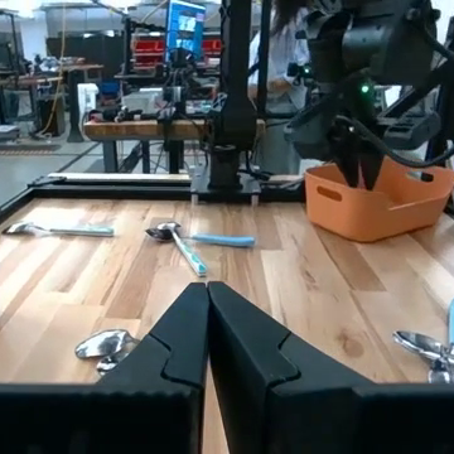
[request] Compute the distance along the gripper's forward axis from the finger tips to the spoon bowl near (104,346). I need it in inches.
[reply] 8.3 in
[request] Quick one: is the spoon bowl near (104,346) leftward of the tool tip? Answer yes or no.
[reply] yes
